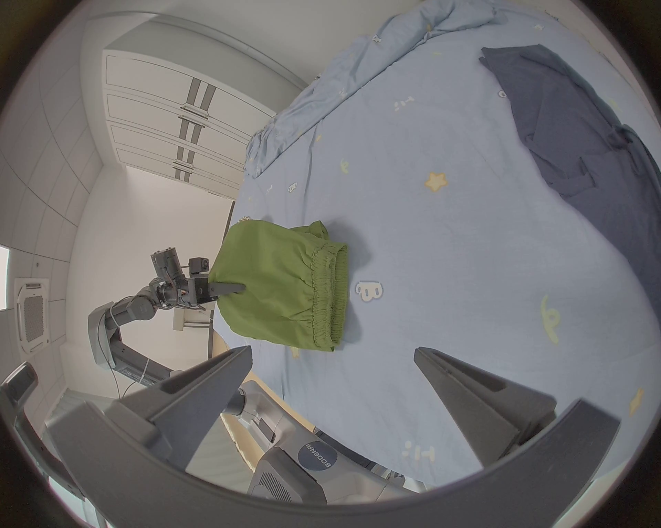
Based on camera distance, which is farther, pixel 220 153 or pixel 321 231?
pixel 220 153

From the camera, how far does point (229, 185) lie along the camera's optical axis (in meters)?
1.907

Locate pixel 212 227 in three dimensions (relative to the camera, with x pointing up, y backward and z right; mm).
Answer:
(723, -3009, -2257)

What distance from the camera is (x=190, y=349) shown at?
2.542 meters

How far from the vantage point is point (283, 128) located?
27.33 inches

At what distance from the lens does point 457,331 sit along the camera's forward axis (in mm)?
177

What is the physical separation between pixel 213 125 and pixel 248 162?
604mm

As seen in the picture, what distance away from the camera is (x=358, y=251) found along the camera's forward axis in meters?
0.312

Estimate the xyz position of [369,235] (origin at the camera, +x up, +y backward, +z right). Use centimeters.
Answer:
(5.0, -30.1, 6.7)

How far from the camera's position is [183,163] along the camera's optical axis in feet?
4.651

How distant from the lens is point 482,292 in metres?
0.166

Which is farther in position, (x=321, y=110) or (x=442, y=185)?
(x=321, y=110)

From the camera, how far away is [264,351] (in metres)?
0.475

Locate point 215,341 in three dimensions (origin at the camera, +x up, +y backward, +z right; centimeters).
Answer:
(-147.2, -290.2, -219.7)

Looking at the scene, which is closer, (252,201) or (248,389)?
(248,389)

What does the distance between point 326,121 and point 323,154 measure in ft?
0.596

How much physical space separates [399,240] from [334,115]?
20.21 inches

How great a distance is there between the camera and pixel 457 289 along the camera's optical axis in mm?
188

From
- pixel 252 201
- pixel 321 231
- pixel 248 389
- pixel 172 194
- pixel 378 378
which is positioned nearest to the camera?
pixel 378 378

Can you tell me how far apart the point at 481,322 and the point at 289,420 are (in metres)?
0.458

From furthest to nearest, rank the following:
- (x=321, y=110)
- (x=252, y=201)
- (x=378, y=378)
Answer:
(x=252, y=201)
(x=321, y=110)
(x=378, y=378)

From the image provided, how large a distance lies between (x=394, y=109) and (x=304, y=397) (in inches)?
26.19

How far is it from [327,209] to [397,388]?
0.366 metres
